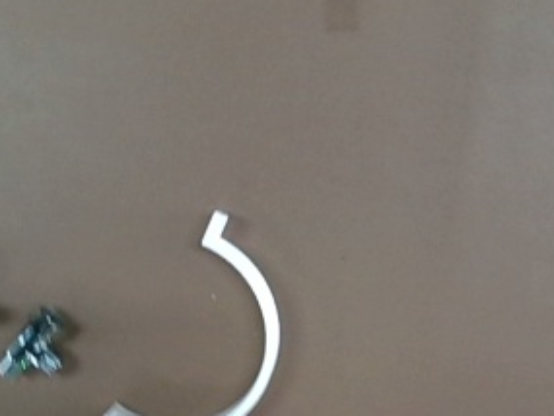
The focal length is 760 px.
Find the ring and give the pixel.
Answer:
(273,341)

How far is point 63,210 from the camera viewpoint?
569 millimetres

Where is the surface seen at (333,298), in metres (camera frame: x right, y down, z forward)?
(0.042, 0.067, 0.554)

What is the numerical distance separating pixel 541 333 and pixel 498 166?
0.127 m

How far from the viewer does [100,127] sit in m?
0.565

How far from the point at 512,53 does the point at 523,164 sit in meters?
0.078

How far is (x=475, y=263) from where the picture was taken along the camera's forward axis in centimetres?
54.4

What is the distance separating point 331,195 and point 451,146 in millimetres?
93

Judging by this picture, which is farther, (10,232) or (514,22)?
(10,232)

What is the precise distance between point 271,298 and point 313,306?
0.108 ft

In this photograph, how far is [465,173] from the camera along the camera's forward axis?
54.3cm

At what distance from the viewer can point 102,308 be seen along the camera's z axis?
22.40 inches

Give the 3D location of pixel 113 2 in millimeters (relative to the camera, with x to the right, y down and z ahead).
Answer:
(-115, -143, 561)

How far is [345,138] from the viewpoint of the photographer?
0.550m

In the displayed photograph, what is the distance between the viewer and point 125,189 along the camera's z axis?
56.5 centimetres

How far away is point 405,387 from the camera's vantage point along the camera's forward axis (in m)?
0.551
